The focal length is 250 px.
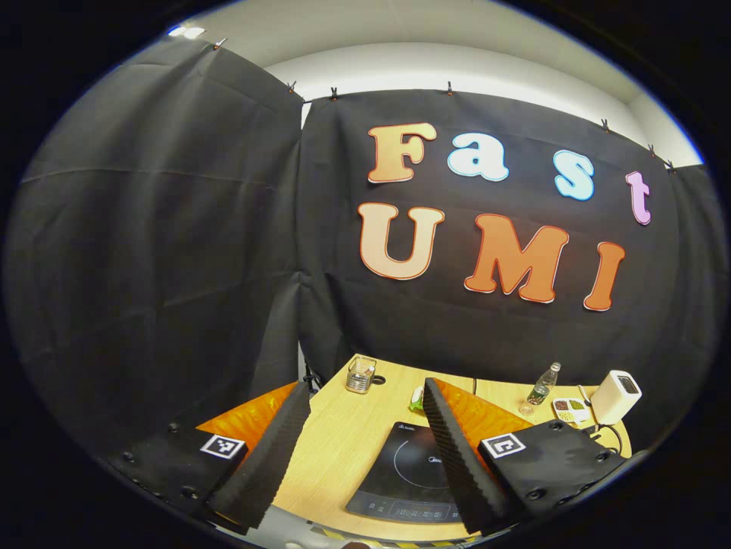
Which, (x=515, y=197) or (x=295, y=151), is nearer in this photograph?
(x=515, y=197)

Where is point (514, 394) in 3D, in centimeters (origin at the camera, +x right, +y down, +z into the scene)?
(57.2, 51.7, 69.5)

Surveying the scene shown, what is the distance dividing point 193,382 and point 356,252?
0.84 meters

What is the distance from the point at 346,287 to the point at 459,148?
807mm

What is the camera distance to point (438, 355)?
923 mm

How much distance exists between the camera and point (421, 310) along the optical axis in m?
0.93

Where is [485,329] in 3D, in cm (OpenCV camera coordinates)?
(45.9, 23.7, 82.8)

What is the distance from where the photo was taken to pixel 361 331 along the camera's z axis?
1058 mm

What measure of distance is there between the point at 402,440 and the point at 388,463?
0.10 m

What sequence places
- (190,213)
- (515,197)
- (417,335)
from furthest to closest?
(417,335)
(515,197)
(190,213)

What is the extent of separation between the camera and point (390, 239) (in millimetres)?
937

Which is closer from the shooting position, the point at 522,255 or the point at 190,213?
the point at 190,213

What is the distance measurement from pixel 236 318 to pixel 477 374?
981mm

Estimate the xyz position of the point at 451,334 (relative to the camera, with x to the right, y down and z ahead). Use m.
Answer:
(0.340, 0.266, 0.887)

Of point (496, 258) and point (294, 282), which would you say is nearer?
point (496, 258)

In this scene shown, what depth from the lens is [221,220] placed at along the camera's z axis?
66.5 centimetres

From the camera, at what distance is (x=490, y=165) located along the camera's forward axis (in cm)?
72.4

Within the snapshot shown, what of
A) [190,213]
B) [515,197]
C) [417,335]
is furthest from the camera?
[417,335]

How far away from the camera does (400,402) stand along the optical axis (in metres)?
0.69

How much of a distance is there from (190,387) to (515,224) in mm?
1263

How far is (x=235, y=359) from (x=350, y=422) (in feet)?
1.59

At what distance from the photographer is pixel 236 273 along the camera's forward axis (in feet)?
2.48

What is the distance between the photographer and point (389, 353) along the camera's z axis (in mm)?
1015
